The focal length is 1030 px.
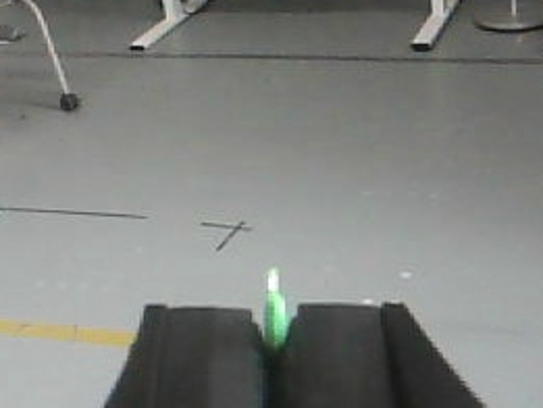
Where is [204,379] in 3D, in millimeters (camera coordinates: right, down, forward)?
(-7, 19, 115)

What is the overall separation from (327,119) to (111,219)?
71.0 centimetres

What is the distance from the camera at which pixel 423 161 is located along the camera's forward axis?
251.4cm

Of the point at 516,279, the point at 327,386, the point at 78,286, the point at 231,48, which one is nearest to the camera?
the point at 327,386

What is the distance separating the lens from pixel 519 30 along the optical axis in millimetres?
3289

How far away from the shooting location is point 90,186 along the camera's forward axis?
2.62 meters

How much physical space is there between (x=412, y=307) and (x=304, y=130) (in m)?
0.95

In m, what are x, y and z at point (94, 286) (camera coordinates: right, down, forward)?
(-0.367, 0.170, 2.160)

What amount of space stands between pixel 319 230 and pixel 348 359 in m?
2.15

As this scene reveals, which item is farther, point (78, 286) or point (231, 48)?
point (231, 48)

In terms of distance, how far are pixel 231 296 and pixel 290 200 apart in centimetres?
43.0

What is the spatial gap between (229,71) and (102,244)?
1.13m

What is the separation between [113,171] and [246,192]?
0.41m

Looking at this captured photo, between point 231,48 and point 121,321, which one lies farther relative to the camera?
point 231,48

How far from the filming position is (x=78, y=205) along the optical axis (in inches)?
99.38

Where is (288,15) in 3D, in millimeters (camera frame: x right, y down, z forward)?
(61, -703, 3790)

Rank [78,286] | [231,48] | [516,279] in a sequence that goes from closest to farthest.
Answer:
[516,279] < [78,286] < [231,48]

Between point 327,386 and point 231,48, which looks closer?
point 327,386

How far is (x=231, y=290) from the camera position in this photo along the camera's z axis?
81.65 inches

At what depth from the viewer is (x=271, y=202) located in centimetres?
240.7

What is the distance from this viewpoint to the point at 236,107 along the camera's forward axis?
9.853 ft

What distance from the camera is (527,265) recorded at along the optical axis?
2020 mm

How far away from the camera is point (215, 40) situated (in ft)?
11.85
